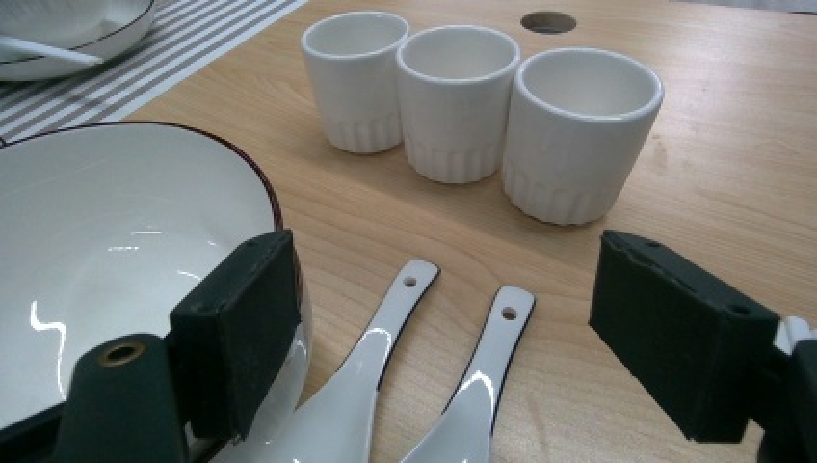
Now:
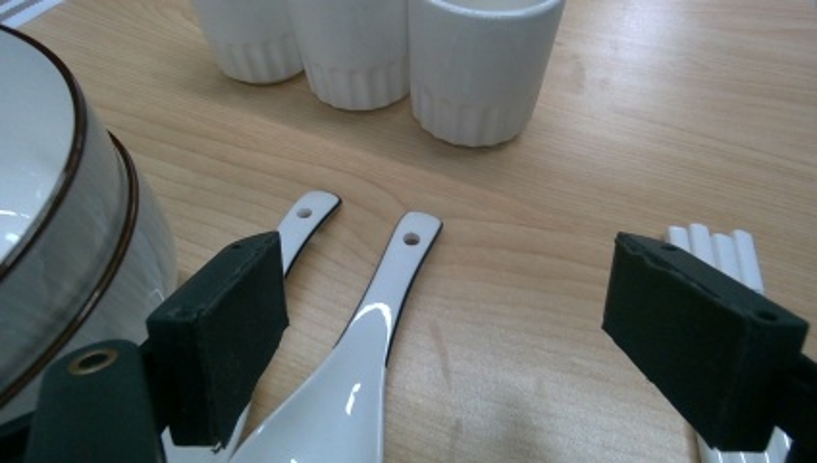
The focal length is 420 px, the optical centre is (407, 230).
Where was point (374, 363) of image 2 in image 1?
[481, 432]
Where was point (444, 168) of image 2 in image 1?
[533, 243]
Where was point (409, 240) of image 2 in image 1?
[506, 313]
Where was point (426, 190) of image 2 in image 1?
[518, 263]
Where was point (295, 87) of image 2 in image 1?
[393, 158]
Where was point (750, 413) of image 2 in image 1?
on the gripper
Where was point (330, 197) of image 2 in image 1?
[431, 267]
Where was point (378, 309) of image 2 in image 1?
[482, 380]
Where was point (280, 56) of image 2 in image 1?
[383, 132]
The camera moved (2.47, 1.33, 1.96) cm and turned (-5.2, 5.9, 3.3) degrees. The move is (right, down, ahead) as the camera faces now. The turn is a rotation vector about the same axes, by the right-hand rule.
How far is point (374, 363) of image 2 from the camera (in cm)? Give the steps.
Same point in image 1: (481, 432)
Lens distortion: small
Without the rotation = (481, 432) rotated by (5.2, -5.9, -3.3) degrees = (445, 381)
Disparity in x = 445 - 374 = 71 px
Pixels from centre = 445 - 407 = 38 px
Depth = (focal length · move right - pixels from centre · move ahead) / disparity = (420 · 2.47 - 38 · 1.96) / 71 = (1037.4 - 74.48) / 71 = 962.92 / 71 = 13.6 cm
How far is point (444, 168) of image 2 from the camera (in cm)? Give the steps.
Same point in image 1: (533, 243)
Lens distortion: small
Without the rotation = (533, 243) rotated by (5.2, -5.9, -3.3) degrees = (487, 199)
Disparity in x = 487 - 444 = 43 px
Pixels from centre = 487 - 407 = 80 px
Depth = (focal length · move right - pixels from centre · move ahead) / disparity = (420 · 2.47 - 80 · 1.96) / 43 = (1037.4 - 156.8) / 43 = 880.6 / 43 = 20.5 cm
